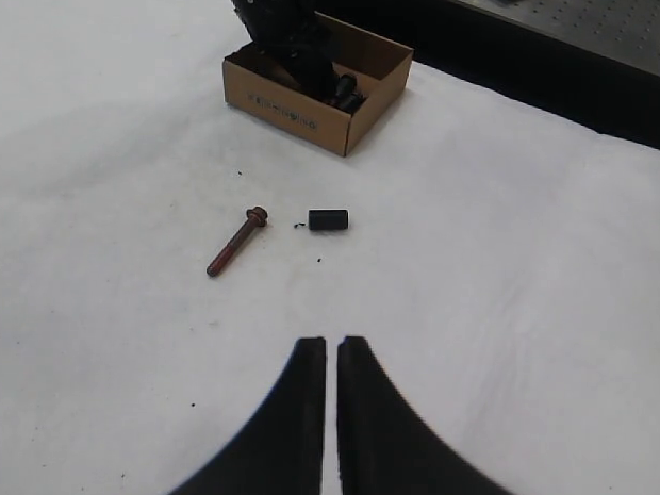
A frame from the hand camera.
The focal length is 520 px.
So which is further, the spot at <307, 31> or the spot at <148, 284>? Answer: That's the spot at <307, 31>.
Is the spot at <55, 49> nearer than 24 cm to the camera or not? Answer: no
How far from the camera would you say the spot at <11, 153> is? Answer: I'd say 49.9 cm.
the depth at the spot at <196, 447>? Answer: 35.2 cm.
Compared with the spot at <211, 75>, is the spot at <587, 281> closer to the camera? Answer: yes
